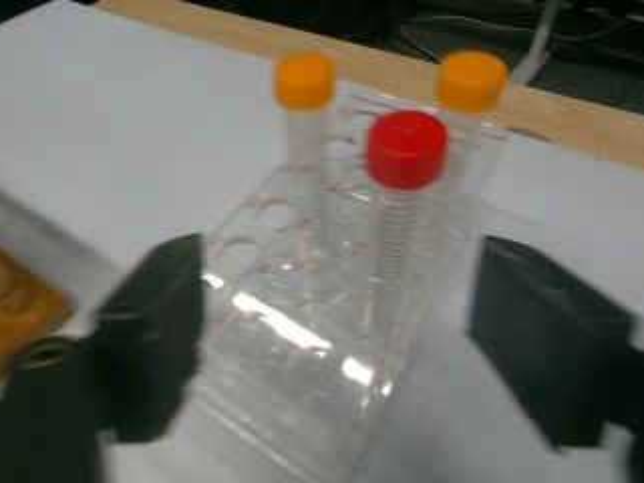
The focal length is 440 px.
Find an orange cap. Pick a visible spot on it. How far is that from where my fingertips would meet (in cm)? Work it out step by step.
Where the fingertips would meet: at (329, 266), depth ≈ 11.2 cm
Orange cap: at (471, 73), depth ≈ 13.7 cm
Ahead = object depth − fingertip depth = 13.7 − 11.2 = 2.5 cm
Right of the fingertips ≈ 4.7 cm
Down from the fingertips ≈ -5.9 cm
Straight-line distance = √(ahead² + right² + down²) = √(2.5² + 4.7² + (-5.9)²) = 7.9 cm
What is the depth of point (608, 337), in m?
0.07
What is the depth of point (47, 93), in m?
0.39
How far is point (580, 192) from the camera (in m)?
0.27
